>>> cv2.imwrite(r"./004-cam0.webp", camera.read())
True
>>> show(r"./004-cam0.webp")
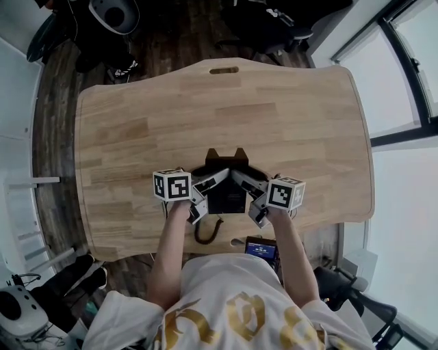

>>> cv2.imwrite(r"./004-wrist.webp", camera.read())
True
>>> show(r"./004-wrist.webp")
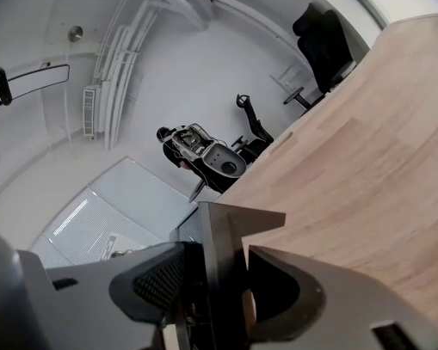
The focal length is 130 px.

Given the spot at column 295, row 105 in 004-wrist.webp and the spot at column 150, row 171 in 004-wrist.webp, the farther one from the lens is the spot at column 150, row 171 in 004-wrist.webp.
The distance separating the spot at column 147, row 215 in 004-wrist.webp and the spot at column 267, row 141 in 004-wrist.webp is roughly 2.24 m.
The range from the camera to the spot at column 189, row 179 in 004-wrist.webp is 2.64 m.
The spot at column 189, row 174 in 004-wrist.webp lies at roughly 2.57 m from the camera.
